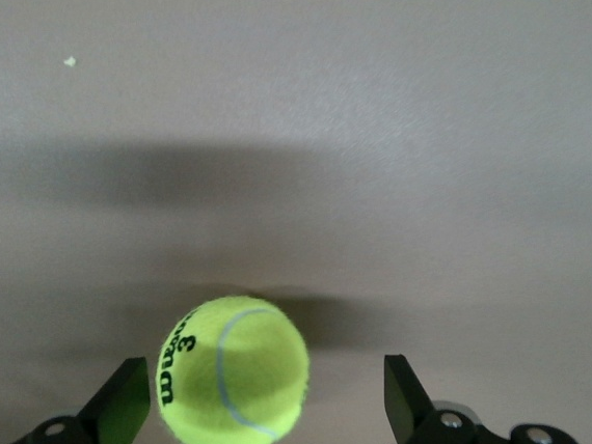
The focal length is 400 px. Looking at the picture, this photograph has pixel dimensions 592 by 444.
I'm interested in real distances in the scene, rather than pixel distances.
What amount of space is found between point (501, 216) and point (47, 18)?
23.5 centimetres

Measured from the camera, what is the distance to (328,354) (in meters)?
0.21

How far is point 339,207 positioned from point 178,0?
0.12m

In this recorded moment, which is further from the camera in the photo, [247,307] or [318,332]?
[318,332]

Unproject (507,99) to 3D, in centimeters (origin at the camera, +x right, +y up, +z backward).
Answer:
(10.3, 6.0, -19.4)

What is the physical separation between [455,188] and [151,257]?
0.509ft

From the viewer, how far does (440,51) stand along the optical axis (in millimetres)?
189

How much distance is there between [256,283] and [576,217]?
0.552 feet

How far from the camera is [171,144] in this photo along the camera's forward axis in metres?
0.19

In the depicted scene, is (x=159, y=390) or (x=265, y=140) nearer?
(x=159, y=390)

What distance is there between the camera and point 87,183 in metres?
0.19

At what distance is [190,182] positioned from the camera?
19.4 cm

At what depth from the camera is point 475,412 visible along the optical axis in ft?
0.73

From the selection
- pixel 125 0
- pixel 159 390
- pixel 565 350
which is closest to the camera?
pixel 159 390

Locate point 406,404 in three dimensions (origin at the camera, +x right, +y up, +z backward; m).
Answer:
(0.033, -0.054, -0.119)

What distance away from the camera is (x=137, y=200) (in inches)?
7.63

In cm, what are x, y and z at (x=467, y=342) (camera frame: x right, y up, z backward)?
(9.2, -6.5, -21.5)

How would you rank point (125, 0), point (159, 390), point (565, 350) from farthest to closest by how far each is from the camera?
point (565, 350), point (125, 0), point (159, 390)

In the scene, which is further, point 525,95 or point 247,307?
point 525,95

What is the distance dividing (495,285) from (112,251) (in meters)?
0.20

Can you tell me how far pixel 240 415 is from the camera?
0.15 m

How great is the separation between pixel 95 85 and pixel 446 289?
19.9cm

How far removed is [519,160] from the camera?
0.20 meters
